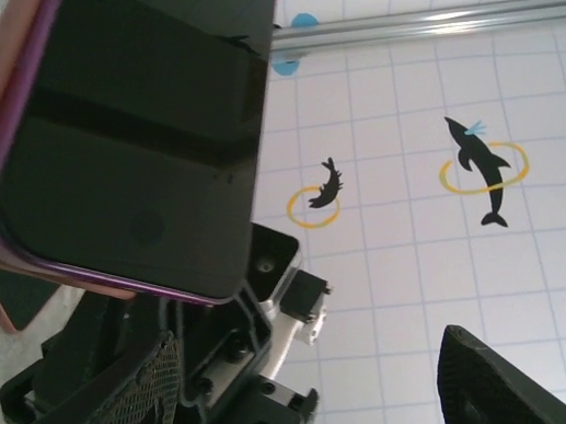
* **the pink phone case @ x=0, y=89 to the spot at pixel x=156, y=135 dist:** 31 millimetres
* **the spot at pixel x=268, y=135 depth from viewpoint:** 700 millimetres
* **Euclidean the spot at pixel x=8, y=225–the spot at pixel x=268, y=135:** 639 millimetres
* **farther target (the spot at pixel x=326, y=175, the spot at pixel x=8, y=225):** The spot at pixel x=326, y=175
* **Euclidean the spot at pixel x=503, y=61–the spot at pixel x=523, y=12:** 83 millimetres
